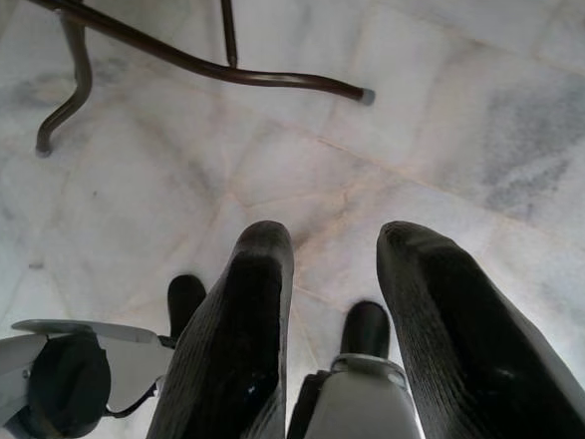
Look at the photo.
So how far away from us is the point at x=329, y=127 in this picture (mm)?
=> 684 mm from the camera.
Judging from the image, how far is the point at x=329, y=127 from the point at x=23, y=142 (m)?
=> Best guess: 0.628 m.
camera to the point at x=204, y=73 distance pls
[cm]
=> Depth: 56.2 cm.
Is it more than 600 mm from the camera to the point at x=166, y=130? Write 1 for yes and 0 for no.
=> 1
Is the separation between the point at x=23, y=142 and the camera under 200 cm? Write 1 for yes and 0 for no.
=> 1
